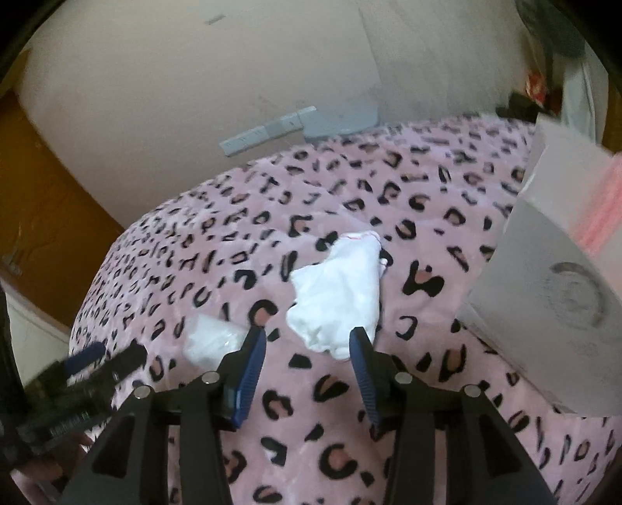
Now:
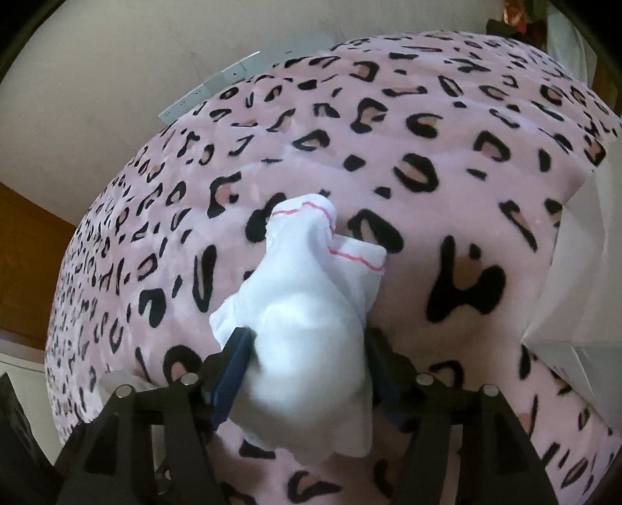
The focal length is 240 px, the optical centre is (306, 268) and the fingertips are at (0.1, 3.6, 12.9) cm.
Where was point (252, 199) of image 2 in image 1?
[318, 231]
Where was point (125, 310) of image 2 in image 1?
[217, 281]
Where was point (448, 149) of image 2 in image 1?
[428, 218]
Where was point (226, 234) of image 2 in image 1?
[304, 246]
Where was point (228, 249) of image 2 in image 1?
[305, 253]
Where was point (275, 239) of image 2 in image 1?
[341, 250]
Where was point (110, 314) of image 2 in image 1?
[196, 283]
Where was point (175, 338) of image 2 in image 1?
[262, 296]
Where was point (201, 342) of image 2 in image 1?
[281, 299]
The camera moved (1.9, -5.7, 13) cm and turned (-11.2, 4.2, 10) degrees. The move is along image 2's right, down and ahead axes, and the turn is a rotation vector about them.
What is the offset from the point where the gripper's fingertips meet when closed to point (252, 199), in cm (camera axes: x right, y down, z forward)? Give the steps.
In image 1: (318, 231)
Lens distortion: too large to triangulate
Estimated depth ≈ 16.1 cm
Right of the camera ≈ -3.8 cm
Down from the camera ≈ -4.9 cm
From the fingertips = (right, down, depth) - fingertips = (-3.8, -4.9, 16.1) - (0.1, 3.6, 12.9) = (-3.9, -8.5, 3.2) cm
Between the fingers? no
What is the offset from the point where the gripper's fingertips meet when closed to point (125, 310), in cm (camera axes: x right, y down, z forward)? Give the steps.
In image 1: (217, 281)
Lens distortion: too large to triangulate
Estimated depth ≈ 16.8 cm
Right of the camera ≈ -16.2 cm
Down from the camera ≈ 3.8 cm
From the fingertips = (right, down, depth) - fingertips = (-16.2, 3.8, 16.8) - (0.1, 3.6, 12.9) = (-16.3, 0.2, 3.9) cm
Between the fingers? no
